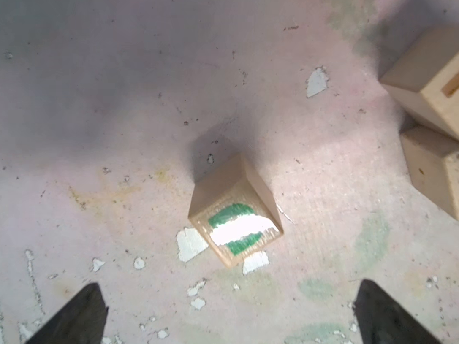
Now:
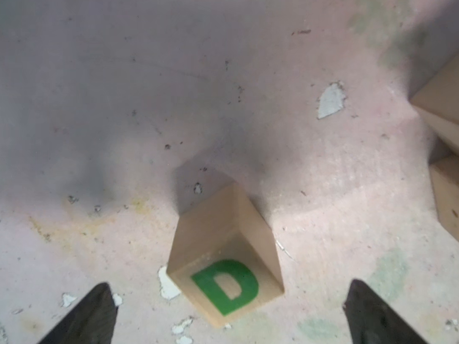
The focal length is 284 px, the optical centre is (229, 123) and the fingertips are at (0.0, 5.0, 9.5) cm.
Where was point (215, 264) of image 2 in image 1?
[229, 206]
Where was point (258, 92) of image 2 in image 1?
[258, 76]
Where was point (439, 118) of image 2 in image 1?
[399, 90]
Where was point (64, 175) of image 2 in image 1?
[100, 150]
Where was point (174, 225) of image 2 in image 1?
[190, 192]
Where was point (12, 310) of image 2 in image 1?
[48, 275]
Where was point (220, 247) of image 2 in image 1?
[231, 195]
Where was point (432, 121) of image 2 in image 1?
[397, 95]
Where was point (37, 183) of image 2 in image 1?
[77, 157]
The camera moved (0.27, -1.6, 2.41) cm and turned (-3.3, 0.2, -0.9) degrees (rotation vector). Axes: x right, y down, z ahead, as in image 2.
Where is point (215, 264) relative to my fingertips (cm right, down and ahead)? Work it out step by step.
In image 1: (229, 206)
Lens distortion: small
Without the rotation = (229, 206) rotated by (3.3, -0.2, 0.9) degrees = (227, 189)
Shift in y = 189 - 264 = -75 px
Pixels from centre = 189 - 123 = 66 px
Depth = (focal length * move down - pixels from centre * move ahead) / shift = (284 * (-1.6) - 66 * 2.41) / (-75) = (-454.4 - 159.06) / (-75) = -613.46 / (-75) = 8.2 cm
Right of the camera ≈ -0.4 cm
Down from the camera ≈ 3.8 cm
From the fingertips = (right, down, depth) - fingertips = (-0.4, 3.8, 8.2) - (0.0, 5.0, 9.5) = (-0.4, -1.2, -1.3) cm
Between the fingers? maybe
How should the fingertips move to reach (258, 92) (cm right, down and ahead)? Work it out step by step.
In image 1: (258, 76)
Lens distortion: small, but non-square pixels can throw off triangulation
Depth by eye ≈ 9.9 cm
Right of the camera = (x - centre x) * depth / focal length = (258 - 229) * 9.9 / 284 = 1.0 cm
Down from the camera = (y - centre y) * depth / focal length = (92 - 123) * 9.9 / 284 = -1.1 cm
From the fingertips = (right, down, depth) - fingertips = (1.0, -1.1, 9.9) - (0.0, 5.0, 9.5) = (1.0, -6.1, 0.4) cm
Between the fingers? no
